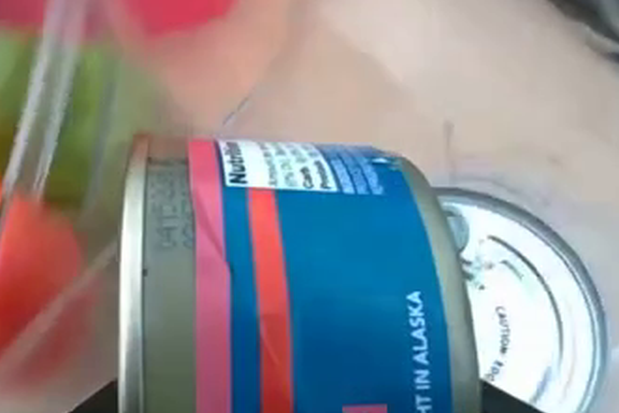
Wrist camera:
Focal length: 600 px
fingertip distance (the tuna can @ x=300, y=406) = 0.038 metres
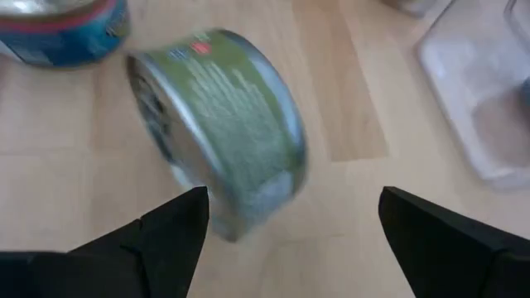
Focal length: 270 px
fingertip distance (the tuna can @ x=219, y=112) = 0.049 metres
